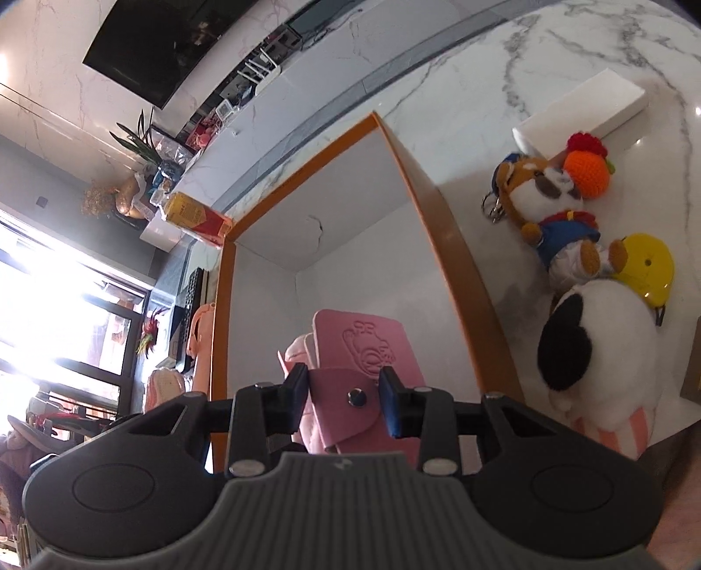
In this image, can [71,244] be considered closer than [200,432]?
No

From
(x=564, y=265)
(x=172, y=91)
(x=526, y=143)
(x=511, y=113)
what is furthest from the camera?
(x=172, y=91)

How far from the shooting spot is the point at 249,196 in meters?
0.647

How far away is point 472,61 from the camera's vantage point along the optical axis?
36.5 cm

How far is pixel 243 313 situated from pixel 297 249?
4.10 inches

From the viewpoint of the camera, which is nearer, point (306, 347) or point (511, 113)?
point (306, 347)

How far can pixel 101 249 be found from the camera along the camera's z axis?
82.16 inches

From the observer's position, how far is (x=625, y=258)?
0.153 meters

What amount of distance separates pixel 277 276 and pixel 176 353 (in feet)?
1.004

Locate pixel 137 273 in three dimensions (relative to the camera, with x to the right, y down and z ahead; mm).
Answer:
(-1728, -179, 2334)

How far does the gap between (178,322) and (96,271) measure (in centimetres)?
236.9

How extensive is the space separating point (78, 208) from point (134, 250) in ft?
2.135

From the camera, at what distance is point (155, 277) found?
8.063 ft

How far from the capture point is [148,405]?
44.4cm

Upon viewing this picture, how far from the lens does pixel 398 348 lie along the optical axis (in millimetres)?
163

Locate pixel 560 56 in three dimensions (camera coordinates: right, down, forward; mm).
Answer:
(275, -306, 266)

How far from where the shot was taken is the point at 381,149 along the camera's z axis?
0.278 metres

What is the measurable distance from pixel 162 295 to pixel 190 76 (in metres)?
1.562

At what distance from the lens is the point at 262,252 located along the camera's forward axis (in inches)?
14.88

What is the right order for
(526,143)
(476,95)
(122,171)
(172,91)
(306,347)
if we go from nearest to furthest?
(306,347) < (526,143) < (476,95) < (172,91) < (122,171)

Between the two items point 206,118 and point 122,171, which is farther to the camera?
point 122,171

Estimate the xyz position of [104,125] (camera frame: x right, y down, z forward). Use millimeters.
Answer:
(-1646, -1162, 1559)

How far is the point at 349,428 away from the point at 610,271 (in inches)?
7.35
